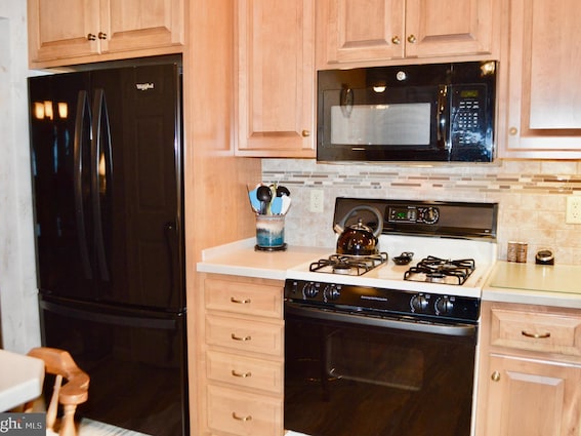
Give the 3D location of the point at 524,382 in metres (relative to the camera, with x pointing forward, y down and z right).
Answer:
(1.86, 0.55, 0.79)

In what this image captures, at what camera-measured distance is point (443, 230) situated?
8.06 feet

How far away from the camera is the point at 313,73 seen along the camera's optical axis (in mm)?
2364

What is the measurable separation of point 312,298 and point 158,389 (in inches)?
33.4

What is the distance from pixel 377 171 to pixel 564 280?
0.96 m

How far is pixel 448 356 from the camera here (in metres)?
1.90

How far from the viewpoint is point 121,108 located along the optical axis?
2.36 m

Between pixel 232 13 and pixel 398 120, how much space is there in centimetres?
91

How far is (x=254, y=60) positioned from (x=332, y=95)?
414mm

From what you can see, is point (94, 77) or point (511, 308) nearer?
point (511, 308)

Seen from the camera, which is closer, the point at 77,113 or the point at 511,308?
the point at 511,308

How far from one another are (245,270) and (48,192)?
1.04 meters

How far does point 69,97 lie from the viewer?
2.48 metres

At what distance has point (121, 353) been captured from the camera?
2.48 metres

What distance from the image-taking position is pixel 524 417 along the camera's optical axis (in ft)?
6.14

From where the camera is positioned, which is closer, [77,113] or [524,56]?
[524,56]

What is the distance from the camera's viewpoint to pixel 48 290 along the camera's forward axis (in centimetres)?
267

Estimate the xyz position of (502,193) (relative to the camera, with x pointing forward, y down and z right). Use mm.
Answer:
(2399, -107, 925)

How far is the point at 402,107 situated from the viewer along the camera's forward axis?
219cm

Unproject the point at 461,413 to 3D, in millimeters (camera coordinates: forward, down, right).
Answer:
(1902, 675, 591)

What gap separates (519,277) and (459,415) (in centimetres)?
56
